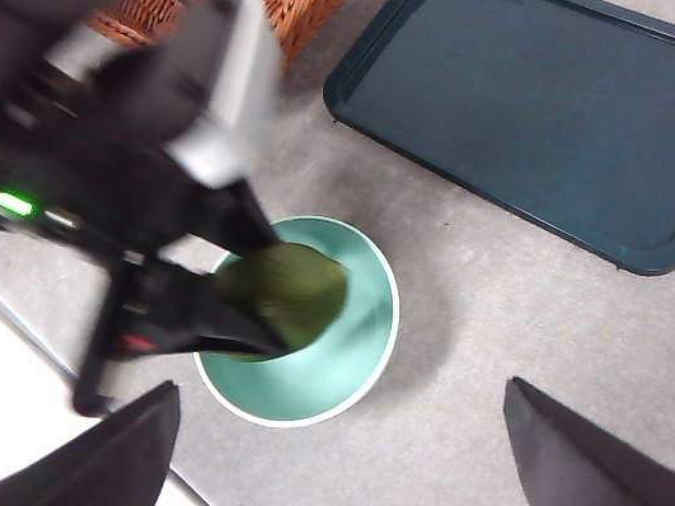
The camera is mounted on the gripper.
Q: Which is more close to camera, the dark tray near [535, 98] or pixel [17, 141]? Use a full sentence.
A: Weighing the dark tray near [535, 98] against pixel [17, 141] for camera distance, the nearer is pixel [17, 141].
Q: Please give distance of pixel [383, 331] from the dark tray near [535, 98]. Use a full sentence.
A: From pixel [383, 331] to the dark tray near [535, 98] it is 0.19 m.
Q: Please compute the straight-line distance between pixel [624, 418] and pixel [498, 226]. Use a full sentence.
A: The segment joining pixel [624, 418] and pixel [498, 226] has a length of 0.13 m.
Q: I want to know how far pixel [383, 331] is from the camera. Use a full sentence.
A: Along the camera's viewing axis, pixel [383, 331] is 0.33 m out.
